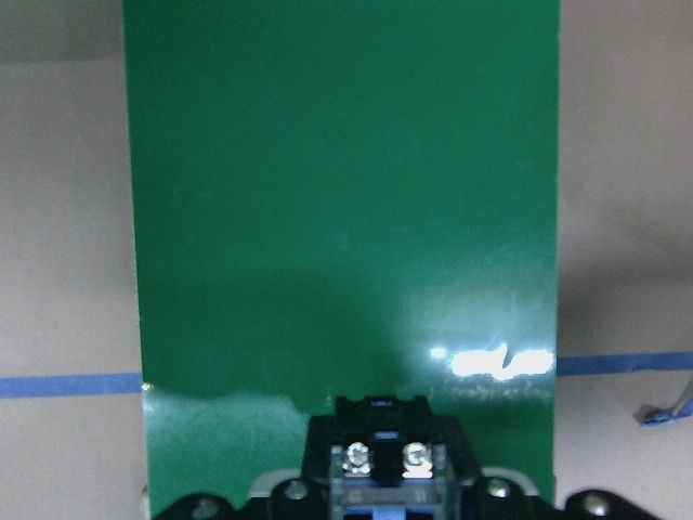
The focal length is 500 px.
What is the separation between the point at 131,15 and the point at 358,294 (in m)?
0.117

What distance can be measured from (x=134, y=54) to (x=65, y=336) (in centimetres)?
14.4

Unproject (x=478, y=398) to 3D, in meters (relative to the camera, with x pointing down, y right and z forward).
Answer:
(0.051, 0.046, 0.183)

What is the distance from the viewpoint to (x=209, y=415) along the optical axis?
0.174 m

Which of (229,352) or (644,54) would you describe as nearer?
(229,352)

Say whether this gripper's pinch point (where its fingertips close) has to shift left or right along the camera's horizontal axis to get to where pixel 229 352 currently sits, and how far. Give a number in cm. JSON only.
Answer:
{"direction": "left", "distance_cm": 5.4}

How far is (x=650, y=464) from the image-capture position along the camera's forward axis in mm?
276

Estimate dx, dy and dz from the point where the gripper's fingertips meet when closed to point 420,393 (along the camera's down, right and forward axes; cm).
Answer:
(-1.0, 1.3, 2.0)

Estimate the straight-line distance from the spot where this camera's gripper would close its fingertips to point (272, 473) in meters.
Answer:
0.043

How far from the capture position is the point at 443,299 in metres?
0.178

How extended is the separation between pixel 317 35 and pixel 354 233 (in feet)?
0.221

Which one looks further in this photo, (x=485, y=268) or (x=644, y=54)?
(x=644, y=54)

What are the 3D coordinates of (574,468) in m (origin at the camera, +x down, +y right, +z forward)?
(0.114, 0.121, 0.271)

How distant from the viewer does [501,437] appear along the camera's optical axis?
0.185m

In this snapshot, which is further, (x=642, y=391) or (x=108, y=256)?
(x=642, y=391)

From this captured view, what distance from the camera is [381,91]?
0.171m

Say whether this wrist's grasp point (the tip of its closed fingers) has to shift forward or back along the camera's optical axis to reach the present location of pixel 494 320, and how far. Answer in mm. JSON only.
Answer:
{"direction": "forward", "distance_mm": 19}

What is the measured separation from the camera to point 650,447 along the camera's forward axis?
0.275 meters

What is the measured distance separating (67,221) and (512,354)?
0.671ft

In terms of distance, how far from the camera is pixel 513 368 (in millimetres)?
182

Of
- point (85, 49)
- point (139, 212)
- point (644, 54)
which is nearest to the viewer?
point (139, 212)

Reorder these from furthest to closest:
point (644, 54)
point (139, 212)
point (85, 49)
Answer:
point (644, 54) > point (85, 49) > point (139, 212)

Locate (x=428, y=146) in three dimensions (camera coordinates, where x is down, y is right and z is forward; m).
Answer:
(-0.039, 0.027, 0.174)

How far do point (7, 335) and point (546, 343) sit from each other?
239 mm

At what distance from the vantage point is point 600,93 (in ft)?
0.833

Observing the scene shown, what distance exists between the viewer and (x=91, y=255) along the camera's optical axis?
0.774 feet

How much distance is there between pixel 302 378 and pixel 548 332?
0.090 m
